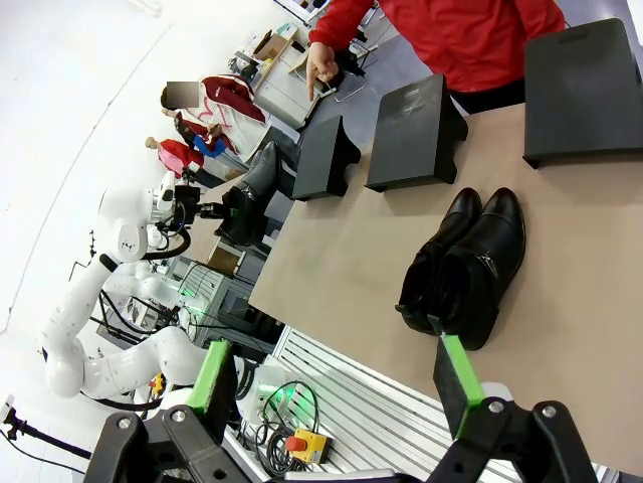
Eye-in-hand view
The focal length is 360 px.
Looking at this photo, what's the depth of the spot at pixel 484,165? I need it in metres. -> 0.65
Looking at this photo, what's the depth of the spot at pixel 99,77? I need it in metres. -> 3.92
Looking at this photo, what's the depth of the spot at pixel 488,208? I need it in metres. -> 0.55
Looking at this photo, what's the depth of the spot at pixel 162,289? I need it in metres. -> 1.80
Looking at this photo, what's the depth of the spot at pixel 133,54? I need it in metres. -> 4.11
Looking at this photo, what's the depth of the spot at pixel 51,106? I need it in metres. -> 3.60
